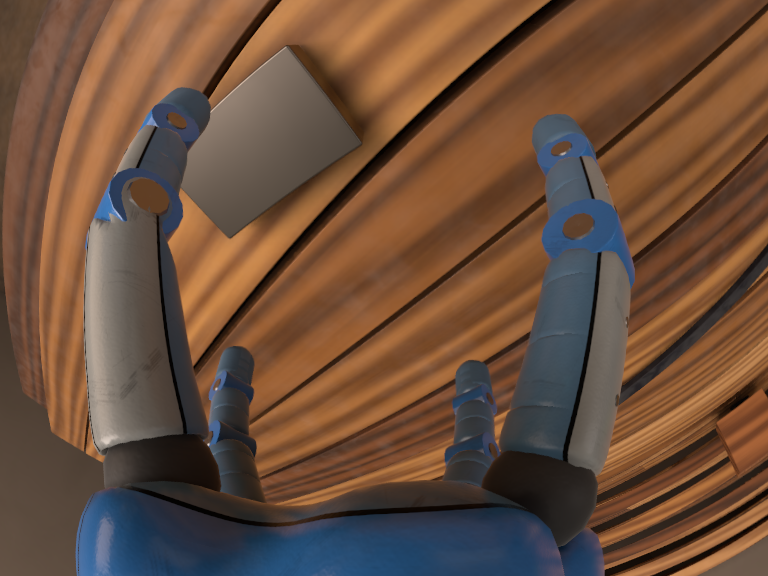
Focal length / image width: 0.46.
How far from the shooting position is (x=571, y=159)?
3.07 inches

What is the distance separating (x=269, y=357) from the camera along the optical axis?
42.3cm

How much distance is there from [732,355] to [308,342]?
0.854m

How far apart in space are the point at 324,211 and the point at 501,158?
196 mm

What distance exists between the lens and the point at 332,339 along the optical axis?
402mm

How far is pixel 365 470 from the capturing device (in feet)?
2.149

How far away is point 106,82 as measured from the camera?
8.09 inches

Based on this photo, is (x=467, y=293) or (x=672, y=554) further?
(x=672, y=554)

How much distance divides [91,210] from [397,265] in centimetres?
33.5

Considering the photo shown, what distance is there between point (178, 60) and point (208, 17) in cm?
4.3

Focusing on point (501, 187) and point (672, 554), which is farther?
point (672, 554)

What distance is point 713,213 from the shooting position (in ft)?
0.953

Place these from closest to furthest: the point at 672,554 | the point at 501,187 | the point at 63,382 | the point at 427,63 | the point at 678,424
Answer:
the point at 427,63
the point at 501,187
the point at 63,382
the point at 678,424
the point at 672,554

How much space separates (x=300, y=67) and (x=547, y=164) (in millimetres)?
188

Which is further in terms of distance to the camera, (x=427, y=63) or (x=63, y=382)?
(x=63, y=382)

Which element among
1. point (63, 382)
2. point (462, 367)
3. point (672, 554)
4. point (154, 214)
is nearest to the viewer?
point (154, 214)

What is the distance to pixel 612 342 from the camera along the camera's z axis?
48 millimetres

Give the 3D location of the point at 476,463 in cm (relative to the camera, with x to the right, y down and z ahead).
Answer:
(3.3, 6.3, 11.4)

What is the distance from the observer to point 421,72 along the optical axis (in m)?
0.231

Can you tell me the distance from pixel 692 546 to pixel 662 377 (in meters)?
1.106

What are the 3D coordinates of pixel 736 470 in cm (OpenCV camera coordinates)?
(99.8, 51.7, 54.7)

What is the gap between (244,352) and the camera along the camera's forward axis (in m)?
0.167

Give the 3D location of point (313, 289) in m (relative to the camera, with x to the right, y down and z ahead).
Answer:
(-0.071, 0.002, 0.355)
